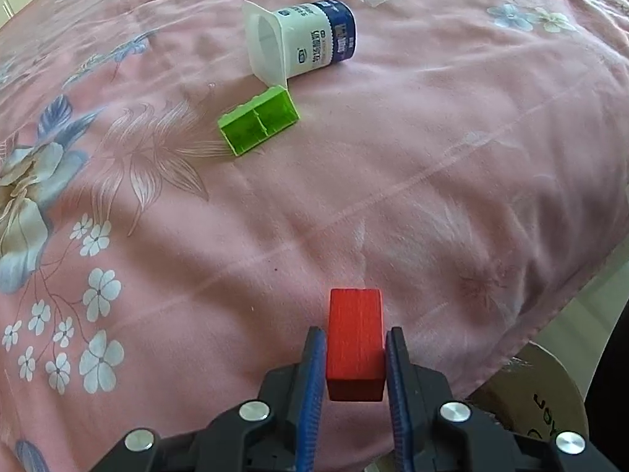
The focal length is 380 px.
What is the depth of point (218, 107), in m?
0.243
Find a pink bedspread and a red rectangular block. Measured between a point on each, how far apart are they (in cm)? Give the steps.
Pink bedspread: pixel (84, 273), depth: about 17.7 cm
Red rectangular block: pixel (355, 351), depth: about 12.2 cm
Gap across the image: about 15.8 cm
Depth gap = 17.7 - 12.2 = 5.5 cm
Distance = sqrt(gap across the image^2 + depth gap^2) = sqrt(15.8^2 + 5.5^2) = 16.7 cm
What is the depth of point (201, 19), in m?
0.335
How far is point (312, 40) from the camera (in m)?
0.215
